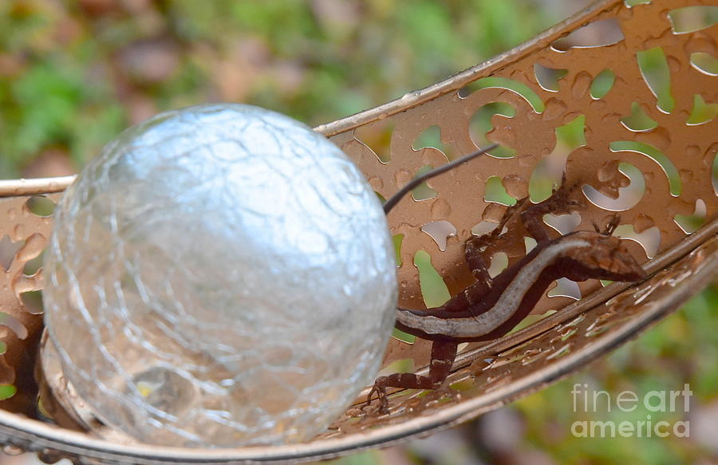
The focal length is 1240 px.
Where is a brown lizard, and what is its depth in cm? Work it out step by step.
Location: (509, 286)
Endpoints: (368, 396), (617, 217)
Span in the image = sqrt((617 - 368)^2 + (396 - 217)^2) = 307 px
Actual span: about 7.7 cm
Depth = focal length * actual span / span in the image = 1240 * 7.7 / 307 = 31.1 cm
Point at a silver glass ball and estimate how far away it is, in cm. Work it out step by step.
Location: (219, 279)
Endpoints: (47, 317), (389, 243)
Span in the image = sqrt((389 - 47)^2 + (317 - 243)^2) = 350 px
Actual span: about 6.9 cm
Depth = focal length * actual span / span in the image = 1240 * 6.9 / 350 = 24.4 cm
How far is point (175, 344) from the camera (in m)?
0.240
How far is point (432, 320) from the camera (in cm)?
31.1
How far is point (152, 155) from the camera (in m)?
0.248
